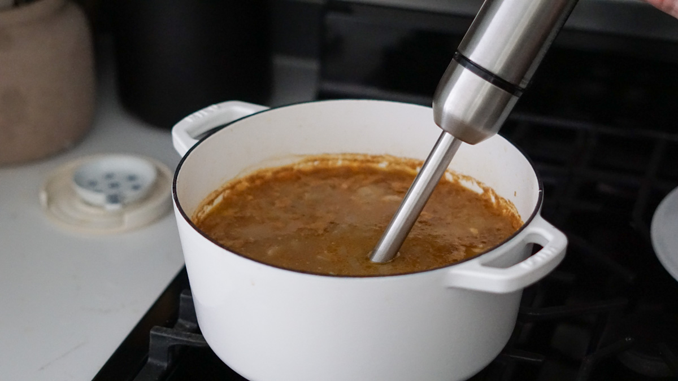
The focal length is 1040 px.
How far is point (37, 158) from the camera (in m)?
1.087
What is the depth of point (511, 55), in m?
0.669
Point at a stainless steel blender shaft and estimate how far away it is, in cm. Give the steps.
Location: (416, 198)
Edge pixels: (377, 261), (452, 136)
Size in the image = √((452 - 377)² + (261 - 136)²) = 146 px
Physical size ≈ 10.3 cm
Distance = focal length × physical size / size in the image = 1040 × 10.3 / 146 = 73.4 cm
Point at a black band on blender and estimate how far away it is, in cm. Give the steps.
Location: (487, 75)
Edge pixels: (453, 56), (522, 94)
Size in the image = √((522 - 453)² + (94 - 56)²) = 79 px
Physical size ≈ 5.1 cm
Distance = focal length × physical size / size in the image = 1040 × 5.1 / 79 = 67.1 cm
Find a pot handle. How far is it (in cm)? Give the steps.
Location: (518, 270)
Edge pixels: (448, 286), (566, 239)
Size in the image = √((566 - 448)² + (286 - 239)²) = 127 px
Physical size ≈ 8.1 cm
Distance = focal length × physical size / size in the image = 1040 × 8.1 / 127 = 66.3 cm
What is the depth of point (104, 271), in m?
0.926
